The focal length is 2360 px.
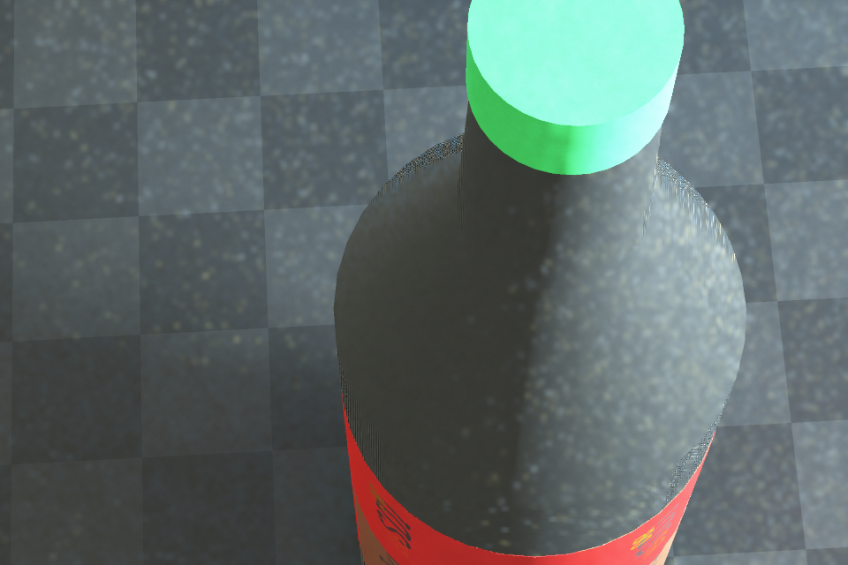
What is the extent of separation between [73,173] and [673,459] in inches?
10.66

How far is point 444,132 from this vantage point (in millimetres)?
650

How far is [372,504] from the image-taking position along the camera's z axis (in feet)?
1.596

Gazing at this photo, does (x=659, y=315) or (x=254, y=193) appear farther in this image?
(x=254, y=193)

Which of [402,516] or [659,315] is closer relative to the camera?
[659,315]

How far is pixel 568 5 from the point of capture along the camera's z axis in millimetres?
328

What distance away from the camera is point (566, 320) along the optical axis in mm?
385

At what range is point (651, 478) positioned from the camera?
423 millimetres

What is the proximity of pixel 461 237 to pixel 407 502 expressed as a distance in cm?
8.4

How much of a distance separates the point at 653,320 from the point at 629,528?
0.070 meters

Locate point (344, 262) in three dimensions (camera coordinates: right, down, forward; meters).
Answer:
(-0.015, -0.004, 0.435)

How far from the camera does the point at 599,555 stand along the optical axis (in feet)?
1.519

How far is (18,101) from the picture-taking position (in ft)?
2.144

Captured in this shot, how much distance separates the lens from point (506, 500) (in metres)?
0.420

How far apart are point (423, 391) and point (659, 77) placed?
0.341 ft

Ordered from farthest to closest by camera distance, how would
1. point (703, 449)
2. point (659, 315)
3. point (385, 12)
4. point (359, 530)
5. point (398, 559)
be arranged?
point (385, 12)
point (359, 530)
point (398, 559)
point (703, 449)
point (659, 315)

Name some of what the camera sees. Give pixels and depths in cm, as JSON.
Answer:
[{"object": "bottle", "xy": [539, 307], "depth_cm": 38.3}]

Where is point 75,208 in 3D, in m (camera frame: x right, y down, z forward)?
(-0.095, -0.020, 0.642)
